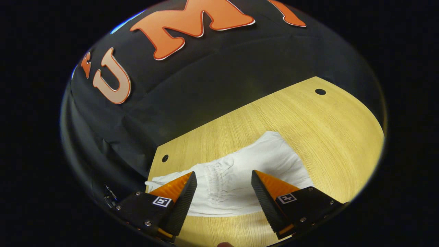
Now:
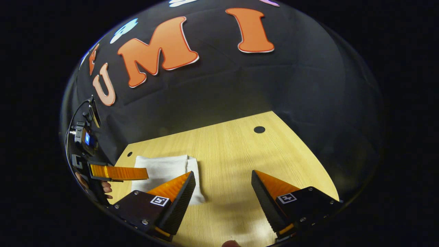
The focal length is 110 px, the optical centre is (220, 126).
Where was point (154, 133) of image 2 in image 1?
[196, 122]
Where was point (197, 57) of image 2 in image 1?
[253, 21]
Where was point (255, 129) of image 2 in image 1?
[316, 92]
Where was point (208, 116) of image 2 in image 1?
[267, 86]
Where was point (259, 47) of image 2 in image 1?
[298, 21]
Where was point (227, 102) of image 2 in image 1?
[285, 68]
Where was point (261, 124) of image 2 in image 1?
[318, 87]
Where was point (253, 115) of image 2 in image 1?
[303, 81]
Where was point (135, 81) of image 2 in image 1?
[165, 50]
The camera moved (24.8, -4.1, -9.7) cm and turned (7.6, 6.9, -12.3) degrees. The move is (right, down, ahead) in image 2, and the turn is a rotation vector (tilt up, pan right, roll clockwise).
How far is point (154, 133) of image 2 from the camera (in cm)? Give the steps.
Same point in image 1: (196, 122)
Lens distortion: too large to triangulate
Depth by eye ~ 63.7 cm
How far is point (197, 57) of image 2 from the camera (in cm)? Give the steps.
Same point in image 1: (253, 21)
Lens distortion: too large to triangulate
Depth by eye ~ 33.9 cm
